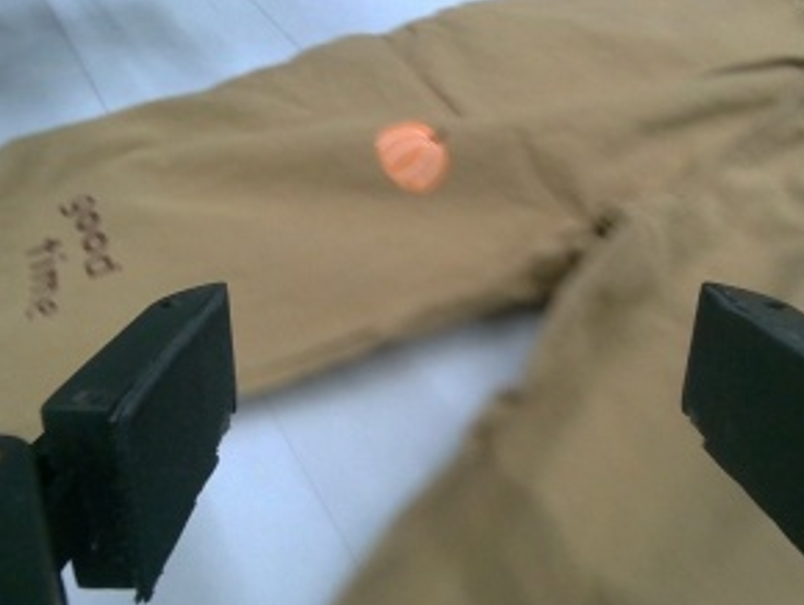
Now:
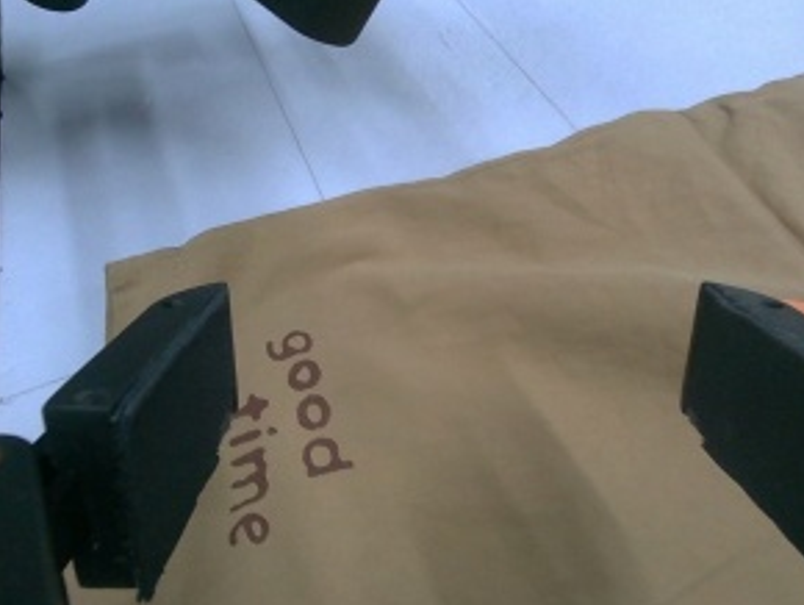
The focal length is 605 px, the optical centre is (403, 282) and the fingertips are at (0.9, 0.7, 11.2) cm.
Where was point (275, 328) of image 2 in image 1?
[66, 196]
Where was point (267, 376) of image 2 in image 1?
[58, 224]
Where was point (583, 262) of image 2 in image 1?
[295, 131]
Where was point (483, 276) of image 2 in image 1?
[223, 147]
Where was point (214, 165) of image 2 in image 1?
[22, 107]
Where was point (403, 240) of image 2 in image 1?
[167, 133]
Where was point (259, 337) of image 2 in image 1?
[52, 204]
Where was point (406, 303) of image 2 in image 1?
[164, 168]
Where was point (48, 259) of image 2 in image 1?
out of view
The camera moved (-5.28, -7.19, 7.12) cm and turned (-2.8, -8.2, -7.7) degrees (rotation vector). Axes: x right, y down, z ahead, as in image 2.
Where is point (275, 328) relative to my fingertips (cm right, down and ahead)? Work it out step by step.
Same point in image 1: (66, 196)
Lens distortion: small
Without the rotation = (66, 196) rotated by (2.8, 8.2, 7.7) degrees = (184, 136)
Parallax in y = 136 - 328 = -192 px
Pixels from centre = 136 - 282 = -146 px
Depth = (focal length * move down - pixels from centre * move ahead) / parallax = (605 * (-7.19) - (-146) * 7.12) / (-192) = (-4349.95 - (-1039.52)) / (-192) = -3310.43 / (-192) = 17.2 cm
Right of the camera = (x - centre x) * depth / focal length = (275 - 403) * 17.2 / 605 = -3.6 cm
Down from the camera = (y - centre y) * depth / focal length = (328 - 282) * 17.2 / 605 = 1.3 cm
Offset = (right, down, depth) - fingertips = (-3.6, 1.3, 17.2) - (0.9, 0.7, 11.2) = (-4.5, 0.6, 6.0) cm
Between the fingers? no
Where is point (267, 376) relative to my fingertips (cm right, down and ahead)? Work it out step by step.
Same point in image 1: (58, 224)
Lens distortion: small
Without the rotation = (58, 224) rotated by (2.8, 8.2, 7.7) degrees = (174, 161)
Parallax in y = 161 - 376 = -215 px
Pixels from centre = 161 - 282 = -121 px
Depth = (focal length * move down - pixels from centre * move ahead) / parallax = (605 * (-7.19) - (-121) * 7.12) / (-215) = (-4349.95 - (-861.52)) / (-215) = -3488.43 / (-215) = 16.2 cm
Right of the camera = (x - centre x) * depth / focal length = (267 - 403) * 16.2 / 605 = -3.6 cm
Down from the camera = (y - centre y) * depth / focal length = (376 - 282) * 16.2 / 605 = 2.5 cm
Offset = (right, down, depth) - fingertips = (-3.6, 2.5, 16.2) - (0.9, 0.7, 11.2) = (-4.5, 1.8, 5.0) cm
Between the fingers? no
